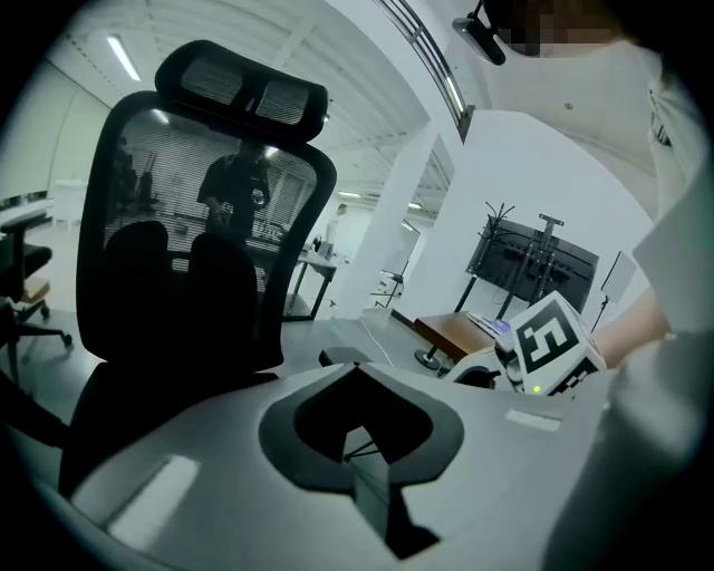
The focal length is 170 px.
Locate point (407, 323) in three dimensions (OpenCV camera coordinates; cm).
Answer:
(73.1, 62.0, 231.3)

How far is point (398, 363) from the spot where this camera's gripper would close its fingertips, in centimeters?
152.3

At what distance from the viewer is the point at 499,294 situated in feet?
4.454

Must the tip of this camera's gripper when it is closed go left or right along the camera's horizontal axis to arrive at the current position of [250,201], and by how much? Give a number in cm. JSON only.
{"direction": "left", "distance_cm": 21.3}

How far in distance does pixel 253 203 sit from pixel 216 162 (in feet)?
0.352

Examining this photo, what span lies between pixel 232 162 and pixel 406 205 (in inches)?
65.87

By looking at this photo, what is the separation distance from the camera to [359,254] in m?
1.745

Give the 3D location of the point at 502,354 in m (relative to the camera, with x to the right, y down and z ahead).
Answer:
(0.151, 0.076, 0.134)

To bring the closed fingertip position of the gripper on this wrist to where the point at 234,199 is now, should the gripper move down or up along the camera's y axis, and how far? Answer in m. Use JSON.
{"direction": "up", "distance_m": 0.206}

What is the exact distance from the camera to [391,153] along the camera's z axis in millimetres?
2426

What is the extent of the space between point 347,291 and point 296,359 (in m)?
0.926

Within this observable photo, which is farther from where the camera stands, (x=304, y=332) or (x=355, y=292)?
(x=355, y=292)

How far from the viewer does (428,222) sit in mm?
4642

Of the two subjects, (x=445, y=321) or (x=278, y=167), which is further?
(x=445, y=321)

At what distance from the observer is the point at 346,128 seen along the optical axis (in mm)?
2313

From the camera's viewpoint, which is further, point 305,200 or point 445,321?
point 445,321

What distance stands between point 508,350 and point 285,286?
376 millimetres

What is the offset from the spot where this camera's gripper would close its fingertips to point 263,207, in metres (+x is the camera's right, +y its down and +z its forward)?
(-0.193, -0.199, 0.187)

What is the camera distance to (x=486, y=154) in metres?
1.664

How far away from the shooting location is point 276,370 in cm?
87.3

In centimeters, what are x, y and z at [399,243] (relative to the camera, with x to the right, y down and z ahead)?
(72.7, -62.5, 274.7)

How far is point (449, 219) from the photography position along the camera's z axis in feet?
6.722

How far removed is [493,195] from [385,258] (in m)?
1.640

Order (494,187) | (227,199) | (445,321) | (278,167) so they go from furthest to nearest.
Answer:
1. (494,187)
2. (445,321)
3. (278,167)
4. (227,199)

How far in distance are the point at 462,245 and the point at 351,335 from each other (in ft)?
5.611

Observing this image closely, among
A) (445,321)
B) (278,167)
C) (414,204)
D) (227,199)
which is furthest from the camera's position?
(414,204)

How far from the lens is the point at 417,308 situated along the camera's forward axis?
2245mm
